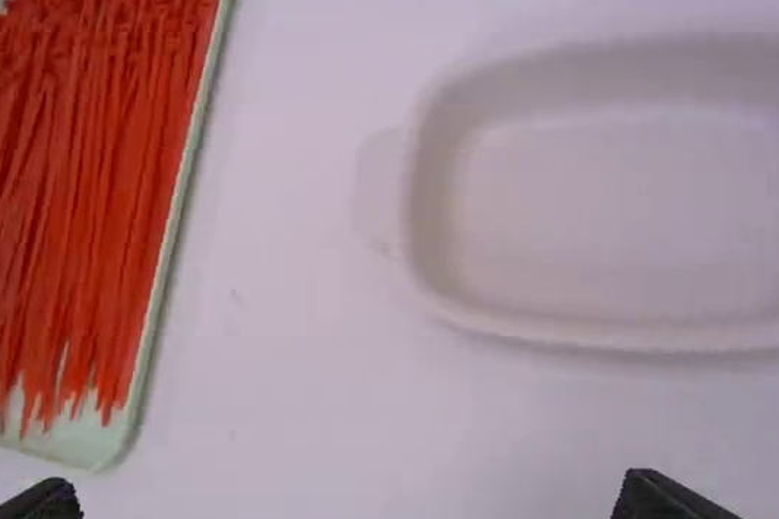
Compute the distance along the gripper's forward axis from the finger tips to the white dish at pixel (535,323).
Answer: 145 mm
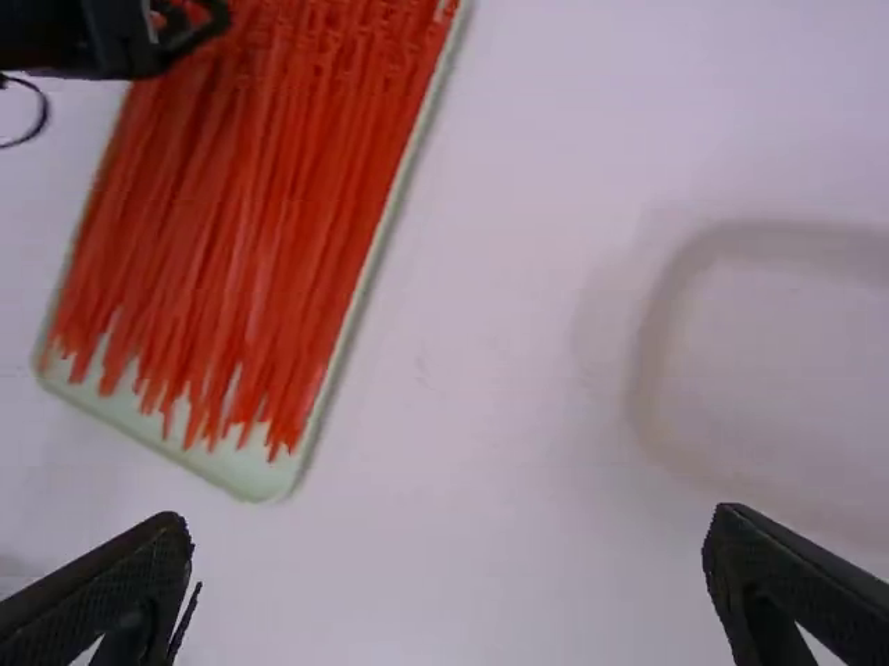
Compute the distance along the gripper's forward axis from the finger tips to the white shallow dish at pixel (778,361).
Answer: 167 mm
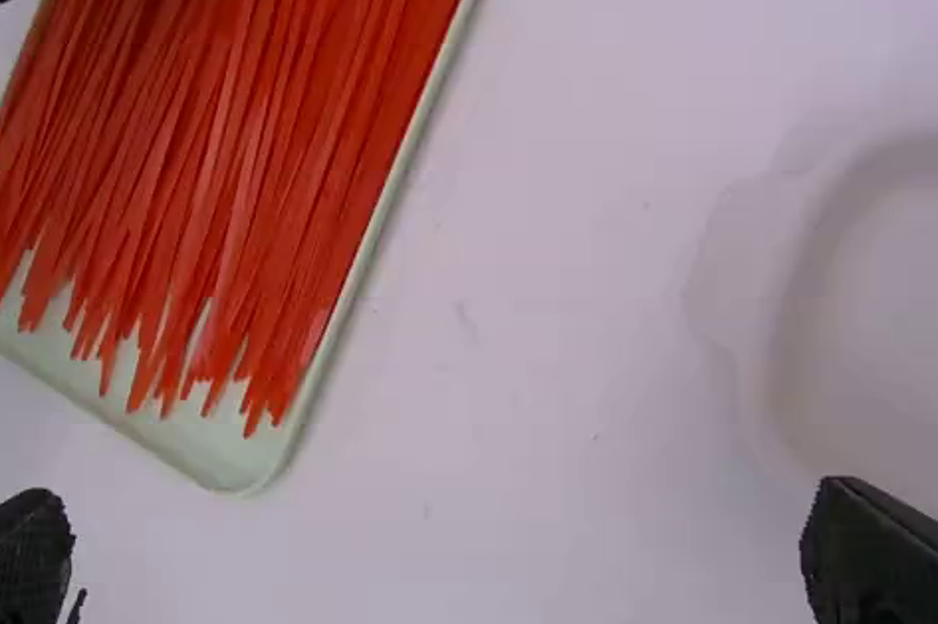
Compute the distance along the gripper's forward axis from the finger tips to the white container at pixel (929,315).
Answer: 162 mm
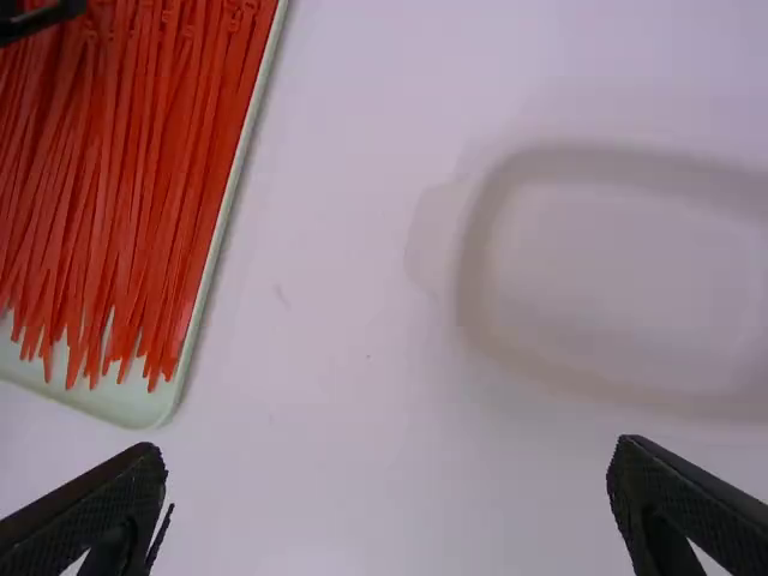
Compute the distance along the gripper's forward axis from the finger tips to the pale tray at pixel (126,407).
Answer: 198 mm
